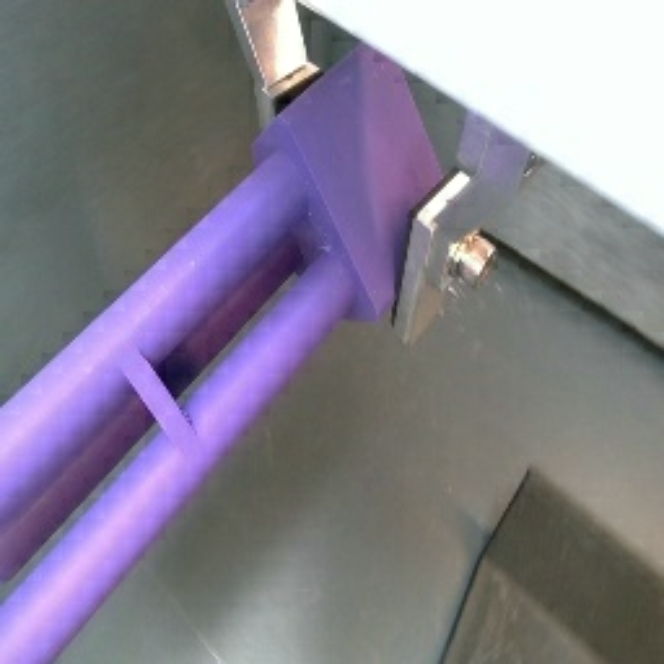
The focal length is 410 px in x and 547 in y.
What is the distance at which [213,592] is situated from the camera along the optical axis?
19.5 cm

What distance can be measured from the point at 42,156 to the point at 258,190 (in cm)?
16.3

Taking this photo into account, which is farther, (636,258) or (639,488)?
(636,258)

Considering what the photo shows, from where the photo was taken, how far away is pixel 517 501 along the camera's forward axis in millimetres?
186

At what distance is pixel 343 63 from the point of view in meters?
0.127

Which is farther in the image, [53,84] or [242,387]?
[53,84]

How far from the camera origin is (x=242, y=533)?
0.676 feet

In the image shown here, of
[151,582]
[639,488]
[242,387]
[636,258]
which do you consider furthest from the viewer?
[636,258]

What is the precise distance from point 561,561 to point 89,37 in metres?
0.311

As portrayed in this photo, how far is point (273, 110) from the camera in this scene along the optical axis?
14.6 cm

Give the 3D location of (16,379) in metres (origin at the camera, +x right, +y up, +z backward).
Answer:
(-0.159, -0.018, -0.208)

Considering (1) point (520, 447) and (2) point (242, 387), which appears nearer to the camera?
(2) point (242, 387)

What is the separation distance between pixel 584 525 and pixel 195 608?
0.585ft

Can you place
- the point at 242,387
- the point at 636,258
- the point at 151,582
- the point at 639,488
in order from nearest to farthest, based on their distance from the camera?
the point at 242,387
the point at 151,582
the point at 639,488
the point at 636,258

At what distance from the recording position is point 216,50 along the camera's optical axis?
0.867 ft

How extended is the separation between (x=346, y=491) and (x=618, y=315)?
0.623ft

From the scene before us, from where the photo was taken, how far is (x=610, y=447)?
0.227 meters

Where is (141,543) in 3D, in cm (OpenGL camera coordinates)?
(-4.8, -4.1, -10.6)

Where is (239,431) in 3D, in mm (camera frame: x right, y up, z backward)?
(-24, -21, -115)

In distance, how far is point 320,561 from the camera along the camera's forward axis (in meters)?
0.201

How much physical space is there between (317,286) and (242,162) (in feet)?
0.598

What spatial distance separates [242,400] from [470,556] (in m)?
0.149

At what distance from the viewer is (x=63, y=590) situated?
98 mm
